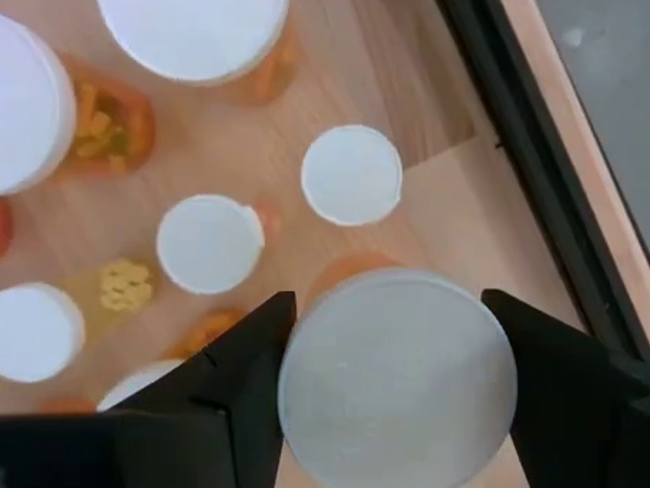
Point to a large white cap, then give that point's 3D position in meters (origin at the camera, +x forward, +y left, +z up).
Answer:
(398, 378), at (0.081, -0.013, -0.024)

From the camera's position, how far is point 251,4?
0.360 ft

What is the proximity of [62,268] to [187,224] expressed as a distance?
9.8cm

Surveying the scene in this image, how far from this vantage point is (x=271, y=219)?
18.4 cm

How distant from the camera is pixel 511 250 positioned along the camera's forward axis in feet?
0.739

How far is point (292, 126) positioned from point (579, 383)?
0.141 m

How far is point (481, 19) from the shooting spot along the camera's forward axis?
19.5 centimetres

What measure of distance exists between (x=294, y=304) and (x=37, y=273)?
144 mm

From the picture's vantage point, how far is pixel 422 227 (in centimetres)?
22.4

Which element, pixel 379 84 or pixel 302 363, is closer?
pixel 302 363

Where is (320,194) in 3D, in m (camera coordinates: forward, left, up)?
(0.121, 0.001, 0.013)

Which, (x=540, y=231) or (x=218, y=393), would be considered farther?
(x=540, y=231)

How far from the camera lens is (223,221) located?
0.407ft

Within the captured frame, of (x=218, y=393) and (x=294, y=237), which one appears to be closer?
(x=218, y=393)

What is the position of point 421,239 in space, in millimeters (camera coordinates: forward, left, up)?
(224, -48, 3)

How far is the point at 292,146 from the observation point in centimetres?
18.0

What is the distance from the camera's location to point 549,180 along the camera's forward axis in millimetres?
205
